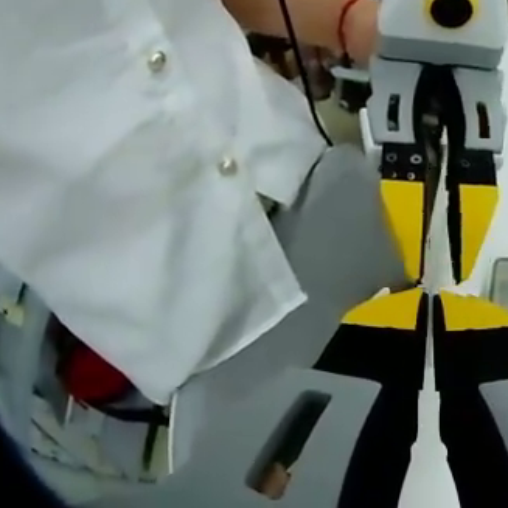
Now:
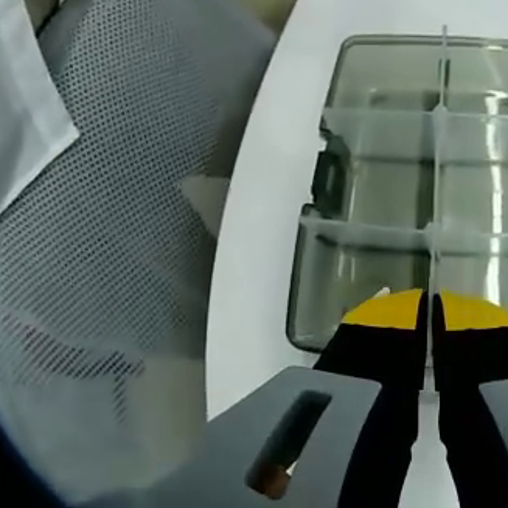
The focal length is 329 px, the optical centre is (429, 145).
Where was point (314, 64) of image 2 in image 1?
hidden
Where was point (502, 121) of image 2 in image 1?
out of view
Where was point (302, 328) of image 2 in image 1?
hidden
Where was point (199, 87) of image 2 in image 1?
[381, 270]
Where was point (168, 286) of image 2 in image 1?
hidden
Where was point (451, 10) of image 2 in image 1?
out of view
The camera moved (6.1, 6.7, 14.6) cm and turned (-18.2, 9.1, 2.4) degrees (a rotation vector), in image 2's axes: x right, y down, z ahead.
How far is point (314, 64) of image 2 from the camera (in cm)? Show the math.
Same point in image 1: hidden, so can't triangulate
Estimated depth ≈ 22.9 cm
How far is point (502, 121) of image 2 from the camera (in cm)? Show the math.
Same point in image 1: out of view, so can't triangulate
Estimated depth ≈ 15.0 cm
